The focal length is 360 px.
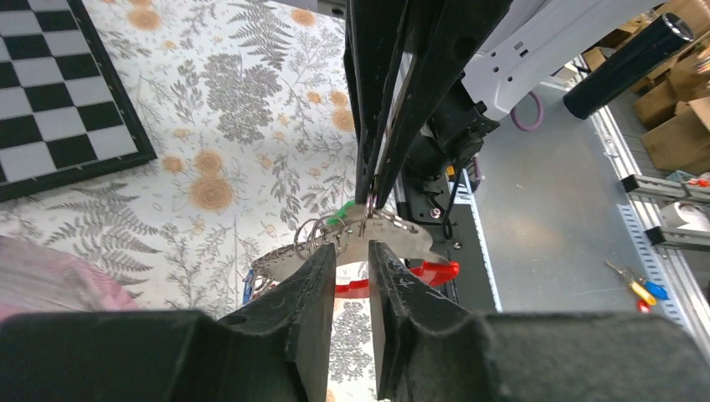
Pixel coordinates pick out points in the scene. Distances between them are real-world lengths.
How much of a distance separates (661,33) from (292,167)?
2.150 ft

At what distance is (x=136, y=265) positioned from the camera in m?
0.35

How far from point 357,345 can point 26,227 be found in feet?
1.12

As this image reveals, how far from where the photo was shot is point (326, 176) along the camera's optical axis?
47.6cm

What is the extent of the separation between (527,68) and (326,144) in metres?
0.26

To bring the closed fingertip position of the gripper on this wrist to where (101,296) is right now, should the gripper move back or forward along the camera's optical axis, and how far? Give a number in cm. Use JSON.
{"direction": "forward", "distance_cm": 12.6}

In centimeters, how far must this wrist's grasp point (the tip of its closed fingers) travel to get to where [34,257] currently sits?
22.3

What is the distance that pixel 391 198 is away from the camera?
49.3 cm

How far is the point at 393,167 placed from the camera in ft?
0.49

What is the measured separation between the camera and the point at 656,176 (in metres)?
2.39

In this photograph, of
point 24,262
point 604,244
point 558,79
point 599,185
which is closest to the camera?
point 24,262

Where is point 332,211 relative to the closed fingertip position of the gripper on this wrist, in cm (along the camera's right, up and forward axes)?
(-2.8, 1.0, 30.5)

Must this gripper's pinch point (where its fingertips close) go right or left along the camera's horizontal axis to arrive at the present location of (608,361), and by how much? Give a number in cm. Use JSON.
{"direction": "right", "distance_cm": 2.4}

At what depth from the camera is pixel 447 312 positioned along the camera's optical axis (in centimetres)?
7.6

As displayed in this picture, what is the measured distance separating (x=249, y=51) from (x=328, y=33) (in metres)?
0.15

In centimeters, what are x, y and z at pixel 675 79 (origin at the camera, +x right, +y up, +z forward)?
(226.9, 88.9, 253.9)

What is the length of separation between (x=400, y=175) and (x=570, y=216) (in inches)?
12.58

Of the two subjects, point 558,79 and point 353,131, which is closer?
point 353,131

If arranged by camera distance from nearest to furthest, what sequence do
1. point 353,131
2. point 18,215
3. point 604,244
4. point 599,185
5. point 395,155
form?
point 395,155, point 18,215, point 353,131, point 604,244, point 599,185

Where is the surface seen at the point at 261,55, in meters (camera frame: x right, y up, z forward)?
(-0.141, 0.221, 0.531)

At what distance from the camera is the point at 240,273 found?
382 mm

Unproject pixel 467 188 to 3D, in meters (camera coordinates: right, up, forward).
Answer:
(0.171, 0.026, 0.554)

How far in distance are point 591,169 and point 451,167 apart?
33.3 cm

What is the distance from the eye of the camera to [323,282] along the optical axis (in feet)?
0.33

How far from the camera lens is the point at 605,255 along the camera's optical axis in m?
0.59

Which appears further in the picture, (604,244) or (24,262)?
(604,244)

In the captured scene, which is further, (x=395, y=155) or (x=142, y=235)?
(x=142, y=235)
